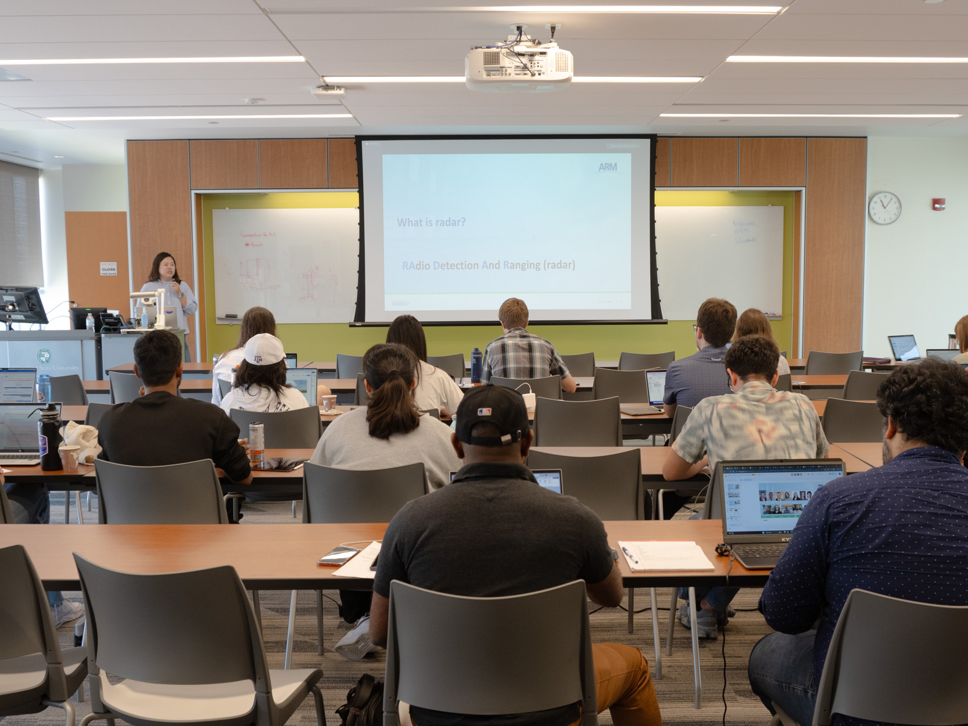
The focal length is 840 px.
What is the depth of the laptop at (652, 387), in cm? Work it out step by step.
Endpoints: (643, 371), (643, 415)
Physical size: about 26.1 cm
Size in pixels = 415 - 371 = 44 px
Depth = focal length * physical size / size in pixels = 840 * 26.1 / 44 = 498.3 cm
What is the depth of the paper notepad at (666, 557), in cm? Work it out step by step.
Endpoints: (617, 542), (714, 568)
Physical size: about 27.2 cm
Size in pixels = sqrt((714 - 617)^2 + (568 - 542)^2) = 100 px
Depth = focal length * physical size / size in pixels = 840 * 27.2 / 100 = 228.5 cm
